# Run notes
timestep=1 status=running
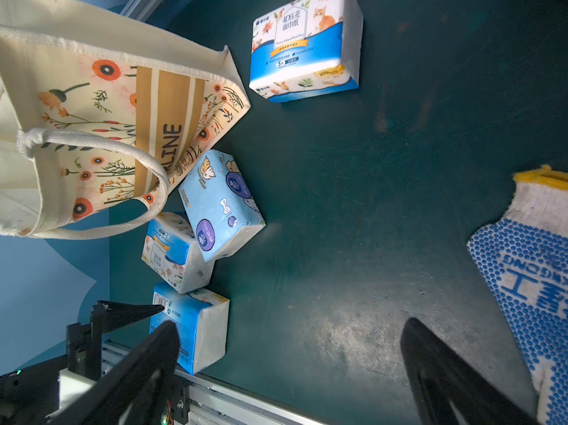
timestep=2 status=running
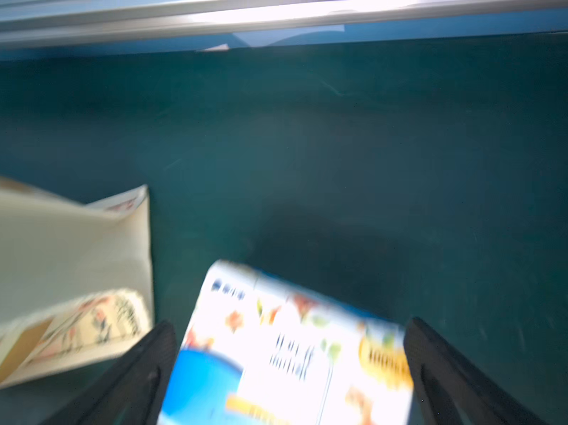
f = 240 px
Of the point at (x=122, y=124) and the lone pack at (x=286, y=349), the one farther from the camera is the point at (x=122, y=124).
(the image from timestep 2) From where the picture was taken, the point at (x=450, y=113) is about 22.0 centimeters away.
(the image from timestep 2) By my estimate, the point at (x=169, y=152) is 26.0 centimeters from the camera.
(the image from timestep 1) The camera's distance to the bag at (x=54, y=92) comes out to 25.3 centimeters.
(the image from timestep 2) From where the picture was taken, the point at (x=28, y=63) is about 32.7 centimeters away.
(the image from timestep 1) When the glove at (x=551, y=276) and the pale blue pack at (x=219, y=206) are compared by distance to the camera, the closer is the glove.
